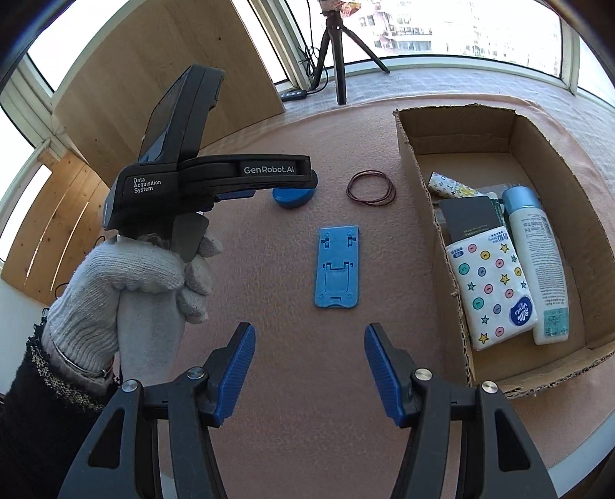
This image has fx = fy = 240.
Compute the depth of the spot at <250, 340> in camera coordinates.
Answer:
around 11.0 cm
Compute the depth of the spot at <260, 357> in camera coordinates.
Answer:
around 19.7 cm
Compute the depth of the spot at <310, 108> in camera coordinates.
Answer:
around 37.1 cm
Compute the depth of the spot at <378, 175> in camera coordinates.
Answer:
around 23.9 cm
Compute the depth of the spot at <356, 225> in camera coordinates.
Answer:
around 21.4 cm
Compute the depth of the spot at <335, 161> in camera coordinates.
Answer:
around 27.4 cm
